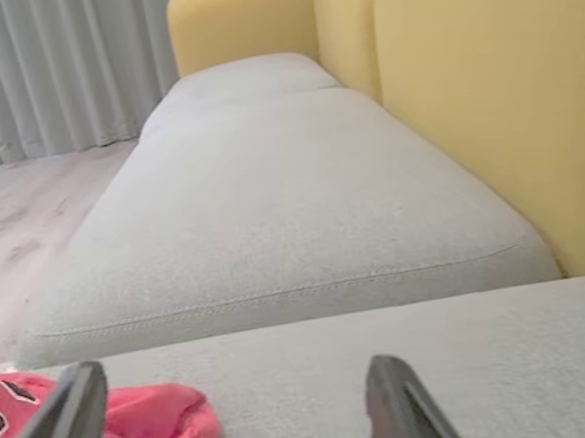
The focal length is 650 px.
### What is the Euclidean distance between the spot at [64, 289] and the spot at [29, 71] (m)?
3.30

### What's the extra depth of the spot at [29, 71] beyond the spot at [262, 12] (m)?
0.84

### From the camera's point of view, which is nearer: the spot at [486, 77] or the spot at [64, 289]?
spot at [64, 289]

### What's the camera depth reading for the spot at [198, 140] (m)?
1.21

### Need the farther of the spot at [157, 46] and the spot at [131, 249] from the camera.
spot at [157, 46]

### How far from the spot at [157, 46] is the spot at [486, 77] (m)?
3.06

